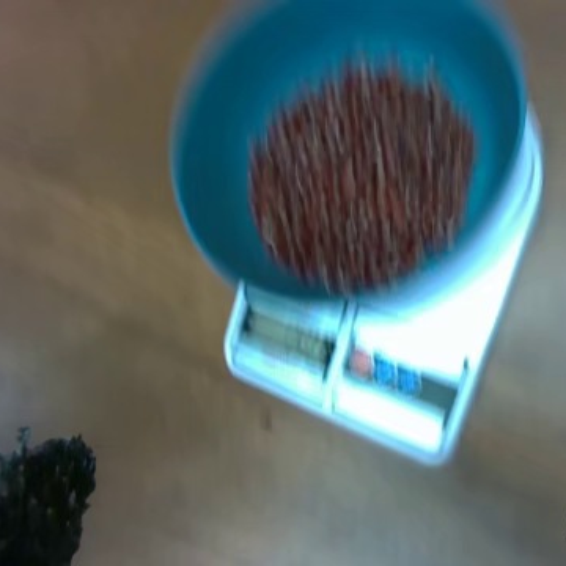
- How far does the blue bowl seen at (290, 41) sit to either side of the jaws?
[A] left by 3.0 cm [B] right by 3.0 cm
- A
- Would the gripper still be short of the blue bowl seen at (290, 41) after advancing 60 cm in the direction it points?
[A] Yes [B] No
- B
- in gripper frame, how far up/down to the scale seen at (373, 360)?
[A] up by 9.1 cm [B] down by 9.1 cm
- B
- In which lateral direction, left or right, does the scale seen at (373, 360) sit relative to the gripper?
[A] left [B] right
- B
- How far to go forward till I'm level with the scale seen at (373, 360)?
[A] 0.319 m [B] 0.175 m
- B
